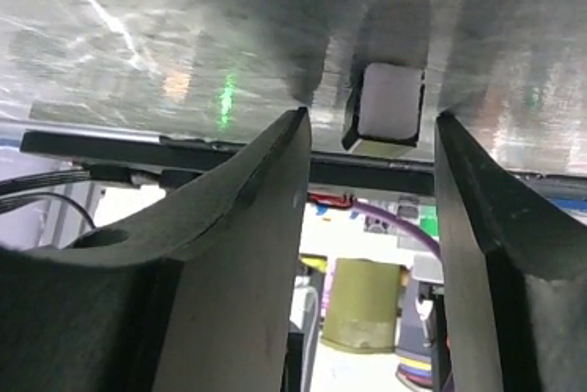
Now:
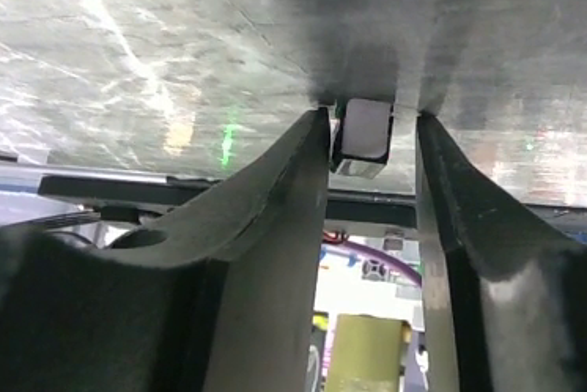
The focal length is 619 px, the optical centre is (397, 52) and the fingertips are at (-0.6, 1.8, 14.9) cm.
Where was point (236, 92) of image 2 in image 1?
[237, 53]
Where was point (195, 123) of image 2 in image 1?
[187, 86]
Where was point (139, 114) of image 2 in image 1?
[119, 74]
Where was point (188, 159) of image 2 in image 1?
[181, 121]
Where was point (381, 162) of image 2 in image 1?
[409, 144]
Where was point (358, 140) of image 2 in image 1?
[379, 117]
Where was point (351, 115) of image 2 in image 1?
[371, 85]
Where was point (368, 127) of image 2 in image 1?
[392, 100]
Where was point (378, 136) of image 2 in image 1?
[406, 112]
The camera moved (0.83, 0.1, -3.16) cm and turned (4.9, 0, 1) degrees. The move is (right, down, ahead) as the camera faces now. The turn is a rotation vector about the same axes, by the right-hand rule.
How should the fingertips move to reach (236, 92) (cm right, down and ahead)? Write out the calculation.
In image 1: (237, 53)
Lens distortion: small
Corrected for the turn = (237, 53) rotated by (-4.9, 0, -1) degrees = (237, 109)
Shift in y = 109 - 92 = 17 px
Pixels from centre = 109 - 52 = 57 px
Depth = (focal length · move down - pixels from centre · move ahead) / shift = (619 · 0.1 - 57 · (-3.16)) / 17 = (61.9 - (-180.12)) / 17 = 242.02 / 17 = 14.2 cm
Right of the camera = (x - centre x) · depth / focal length = (236 - 397) · 14.2 / 619 = -3.7 cm
Down from the camera = (y - centre y) · depth / focal length = (92 - 52) · 14.2 / 619 = 0.9 cm
Offset = (right, down, depth) - fingertips = (-3.7, 0.9, 14.2) - (-0.6, 1.8, 14.9) = (-3.1, -0.9, -0.7) cm
Is that point where the fingertips would close? maybe
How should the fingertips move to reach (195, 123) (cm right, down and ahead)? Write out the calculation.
In image 1: (187, 86)
Lens distortion: small
Corrected for the turn = (187, 86) rotated by (-4.9, 0, -1) degrees = (186, 143)
Shift in y = 143 - 123 = 20 px
Pixels from centre = 143 - 52 = 91 px
Depth = (focal length · move down - pixels from centre · move ahead) / shift = (619 · 0.1 - 91 · (-3.16)) / 20 = (61.9 - (-287.56)) / 20 = 349.46 / 20 = 17.5 cm
Right of the camera = (x - centre x) · depth / focal length = (195 - 397) · 17.5 / 619 = -5.7 cm
Down from the camera = (y - centre y) · depth / focal length = (123 - 52) · 17.5 / 619 = 2.0 cm
Offset = (right, down, depth) - fingertips = (-5.7, 2.0, 17.5) - (-0.6, 1.8, 14.9) = (-5.1, 0.2, 2.6) cm
Is that point where the fingertips would close? no
